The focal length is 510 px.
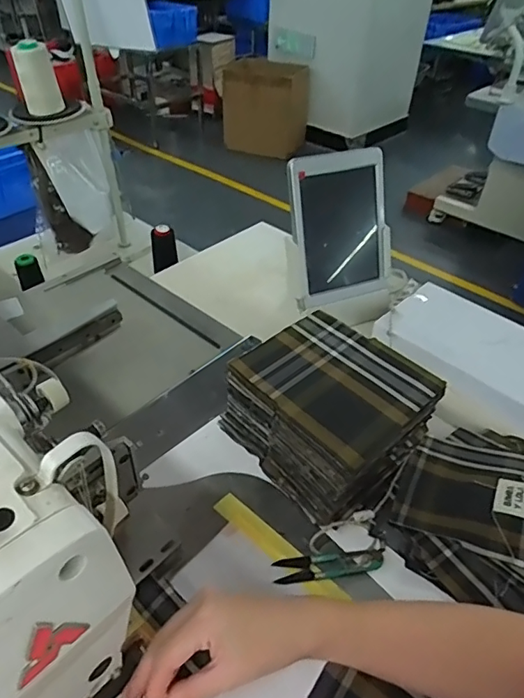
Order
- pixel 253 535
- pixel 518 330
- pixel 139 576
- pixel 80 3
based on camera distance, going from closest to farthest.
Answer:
pixel 139 576 → pixel 253 535 → pixel 518 330 → pixel 80 3

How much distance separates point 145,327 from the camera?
0.744 m

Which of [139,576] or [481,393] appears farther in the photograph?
[481,393]

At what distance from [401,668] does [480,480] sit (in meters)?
0.237

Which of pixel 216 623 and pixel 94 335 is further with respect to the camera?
pixel 94 335

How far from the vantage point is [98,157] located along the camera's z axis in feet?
3.215

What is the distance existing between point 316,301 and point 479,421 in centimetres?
27.4

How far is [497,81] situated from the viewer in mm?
2193

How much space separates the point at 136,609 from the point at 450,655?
0.261 meters

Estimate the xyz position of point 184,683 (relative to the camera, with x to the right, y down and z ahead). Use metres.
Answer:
(-0.055, 0.236, 0.360)

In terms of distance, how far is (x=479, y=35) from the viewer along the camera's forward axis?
2151mm

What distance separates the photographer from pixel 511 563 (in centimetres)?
47.7

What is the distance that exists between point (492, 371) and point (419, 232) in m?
2.194

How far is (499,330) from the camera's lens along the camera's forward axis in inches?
29.25

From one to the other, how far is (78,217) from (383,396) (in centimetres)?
75.4

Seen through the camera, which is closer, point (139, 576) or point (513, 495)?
point (139, 576)

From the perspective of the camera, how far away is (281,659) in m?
0.371

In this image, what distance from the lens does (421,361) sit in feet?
2.297

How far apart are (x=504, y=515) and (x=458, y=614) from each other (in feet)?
0.459

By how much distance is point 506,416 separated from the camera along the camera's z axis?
648 mm

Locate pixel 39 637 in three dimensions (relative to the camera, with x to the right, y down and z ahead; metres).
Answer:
(-0.105, 0.136, 0.241)

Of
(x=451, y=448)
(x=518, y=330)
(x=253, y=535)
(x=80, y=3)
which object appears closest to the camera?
(x=253, y=535)

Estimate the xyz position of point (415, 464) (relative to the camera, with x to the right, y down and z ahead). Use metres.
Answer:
(0.175, 0.131, 0.582)
